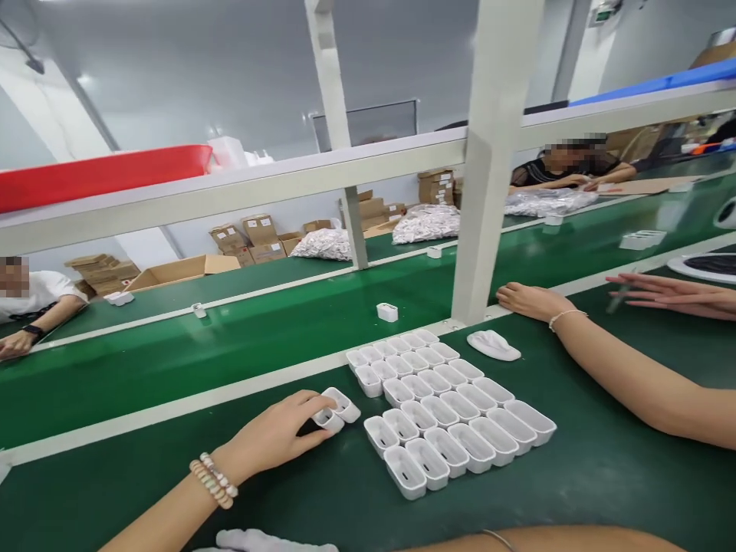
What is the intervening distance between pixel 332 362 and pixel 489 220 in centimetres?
41.2

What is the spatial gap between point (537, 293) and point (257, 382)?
0.596 meters

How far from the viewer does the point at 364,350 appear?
467 millimetres

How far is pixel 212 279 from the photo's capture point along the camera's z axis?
39.10 inches

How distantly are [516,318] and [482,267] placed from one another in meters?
0.203

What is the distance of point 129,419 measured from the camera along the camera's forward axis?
31.8 cm

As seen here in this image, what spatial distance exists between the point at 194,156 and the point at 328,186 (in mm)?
179

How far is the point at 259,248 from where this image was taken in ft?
9.747

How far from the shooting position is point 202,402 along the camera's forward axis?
0.360 metres

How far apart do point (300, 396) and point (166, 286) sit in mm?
1075

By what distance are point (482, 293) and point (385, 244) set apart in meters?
0.701

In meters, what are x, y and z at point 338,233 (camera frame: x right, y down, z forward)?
(-0.128, -0.235, 1.036)

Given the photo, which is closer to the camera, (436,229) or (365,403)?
(365,403)

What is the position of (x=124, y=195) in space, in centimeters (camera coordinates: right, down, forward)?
(-26.9, -12.3, 21.0)

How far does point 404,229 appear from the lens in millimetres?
1199

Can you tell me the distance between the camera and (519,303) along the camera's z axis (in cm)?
61.7

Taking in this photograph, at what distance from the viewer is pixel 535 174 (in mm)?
1923

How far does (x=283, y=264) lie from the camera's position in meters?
1.087

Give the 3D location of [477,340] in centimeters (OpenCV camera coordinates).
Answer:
(18.4, 15.1, 51.3)
